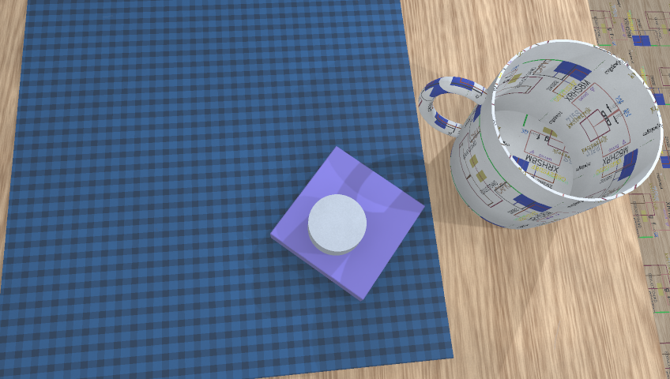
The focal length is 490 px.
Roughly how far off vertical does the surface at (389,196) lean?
About 90 degrees.
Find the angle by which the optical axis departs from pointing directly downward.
About 17 degrees.
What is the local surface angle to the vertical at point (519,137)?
About 90 degrees.
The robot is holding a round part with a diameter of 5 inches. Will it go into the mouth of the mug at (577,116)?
No.
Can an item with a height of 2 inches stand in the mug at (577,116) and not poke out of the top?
Yes.
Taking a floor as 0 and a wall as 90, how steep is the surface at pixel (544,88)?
About 88 degrees.
